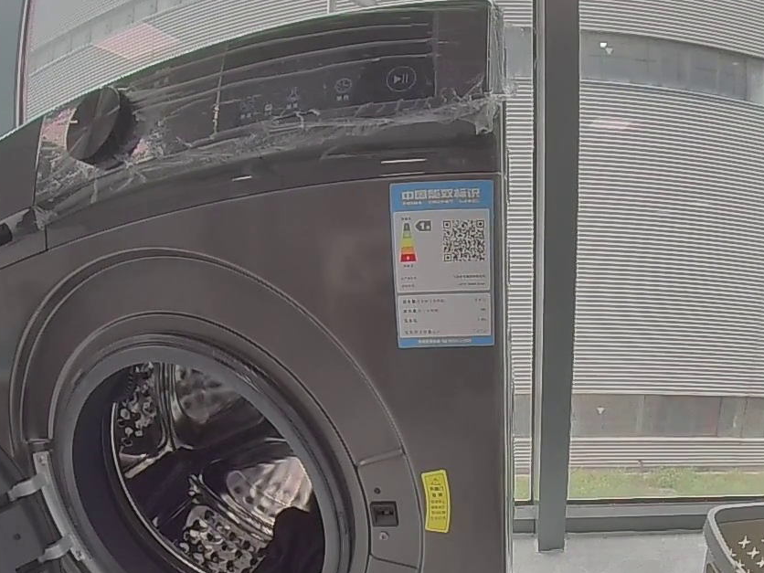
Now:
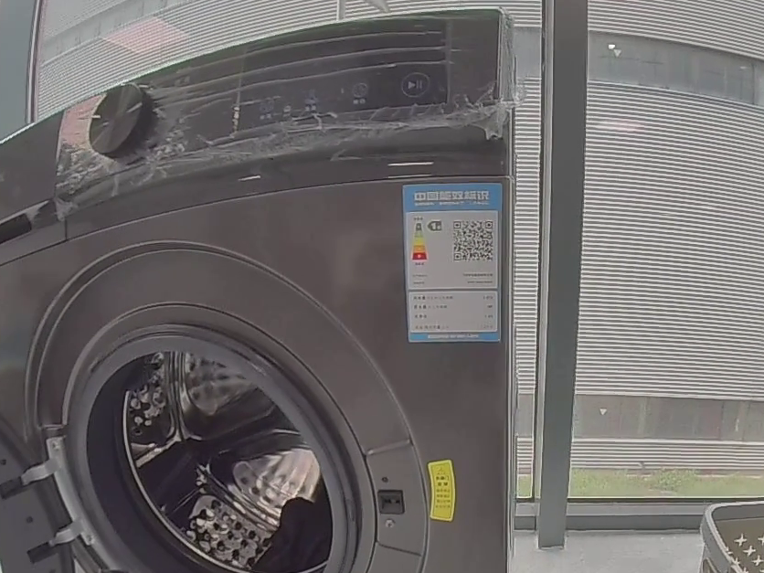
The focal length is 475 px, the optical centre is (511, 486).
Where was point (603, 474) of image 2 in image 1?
[602, 473]
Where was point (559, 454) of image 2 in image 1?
[557, 455]
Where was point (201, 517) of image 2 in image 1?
[194, 528]
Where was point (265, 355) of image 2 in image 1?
[251, 364]
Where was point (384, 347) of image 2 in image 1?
[373, 353]
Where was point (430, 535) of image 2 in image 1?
[425, 547]
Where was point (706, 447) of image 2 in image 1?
[706, 446]
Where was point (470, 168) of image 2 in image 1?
[460, 165]
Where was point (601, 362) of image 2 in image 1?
[598, 361]
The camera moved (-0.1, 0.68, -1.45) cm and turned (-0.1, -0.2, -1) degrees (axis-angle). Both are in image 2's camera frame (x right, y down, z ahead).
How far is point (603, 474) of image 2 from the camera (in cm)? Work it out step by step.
Same point in image 1: (602, 473)
Lens distortion: small
Without the rotation = (602, 473) rotated by (0.1, 0.2, 1) degrees = (604, 474)
Parallax in x = 604 − 603 = 1 px, too small to triangulate
Depth ≈ 128.7 cm
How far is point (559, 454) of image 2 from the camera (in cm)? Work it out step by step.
Same point in image 1: (557, 455)
Lens distortion: small
Without the rotation = (557, 455) rotated by (0.1, 0.2, 1) degrees = (559, 455)
Parallax in y = 455 − 454 = 1 px, too small to triangulate
Depth ≈ 108.0 cm
